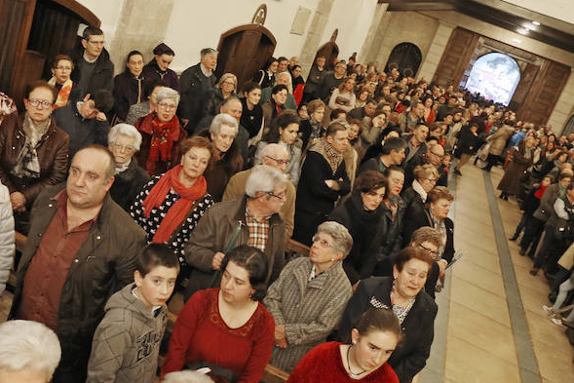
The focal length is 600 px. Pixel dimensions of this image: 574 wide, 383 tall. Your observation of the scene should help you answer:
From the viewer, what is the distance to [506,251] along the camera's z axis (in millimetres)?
12168

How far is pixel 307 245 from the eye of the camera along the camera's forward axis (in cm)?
564

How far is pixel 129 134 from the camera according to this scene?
4.16m

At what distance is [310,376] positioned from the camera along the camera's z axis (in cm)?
307

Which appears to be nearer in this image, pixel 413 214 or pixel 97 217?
pixel 97 217

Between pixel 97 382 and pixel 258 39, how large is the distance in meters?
9.66

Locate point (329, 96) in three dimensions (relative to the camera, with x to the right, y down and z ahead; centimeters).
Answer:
(89, -198, 1272)

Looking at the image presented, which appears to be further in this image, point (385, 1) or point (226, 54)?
point (385, 1)

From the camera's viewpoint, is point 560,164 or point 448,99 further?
point 448,99

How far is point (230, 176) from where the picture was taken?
5.23m

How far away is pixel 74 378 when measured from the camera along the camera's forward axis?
3.36 meters

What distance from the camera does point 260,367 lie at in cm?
324

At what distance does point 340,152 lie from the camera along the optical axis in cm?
589

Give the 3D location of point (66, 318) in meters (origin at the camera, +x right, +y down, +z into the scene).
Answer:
(-1.20, 0.69, 3.19)

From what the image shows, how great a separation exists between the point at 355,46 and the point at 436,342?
1609 centimetres

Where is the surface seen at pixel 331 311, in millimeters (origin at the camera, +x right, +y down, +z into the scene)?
(285, 770, 3877)

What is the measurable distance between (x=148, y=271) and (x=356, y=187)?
253 centimetres

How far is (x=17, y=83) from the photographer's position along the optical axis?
19.5 ft

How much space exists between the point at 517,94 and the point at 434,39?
14.9 ft

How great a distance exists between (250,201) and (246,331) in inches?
41.6

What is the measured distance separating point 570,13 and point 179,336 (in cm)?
1732

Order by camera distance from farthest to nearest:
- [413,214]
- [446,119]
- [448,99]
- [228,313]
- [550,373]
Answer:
[448,99] > [446,119] > [550,373] > [413,214] > [228,313]

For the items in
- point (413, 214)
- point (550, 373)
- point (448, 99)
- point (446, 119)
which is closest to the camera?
point (413, 214)
